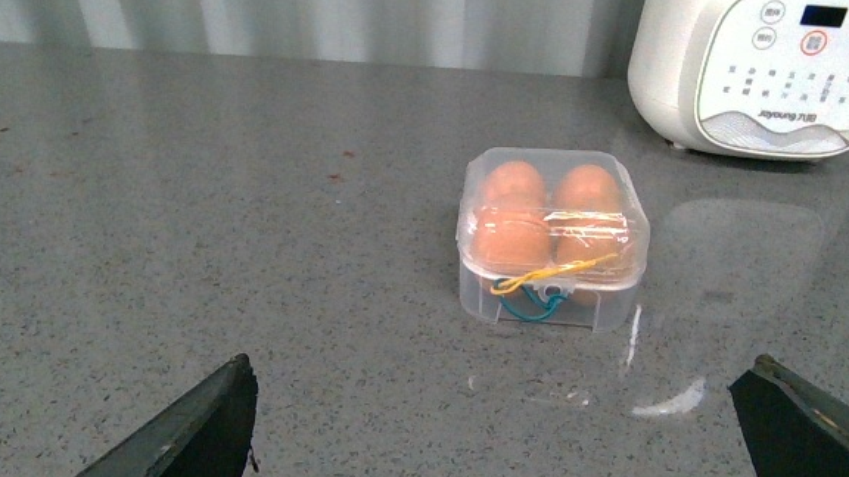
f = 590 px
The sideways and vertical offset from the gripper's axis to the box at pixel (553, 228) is 4.8 cm to the right and 7.1 cm down.
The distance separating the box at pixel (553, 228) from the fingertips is 20.9 cm.
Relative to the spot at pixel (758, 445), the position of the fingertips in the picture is higher.
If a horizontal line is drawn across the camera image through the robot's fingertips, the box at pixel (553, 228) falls above it.
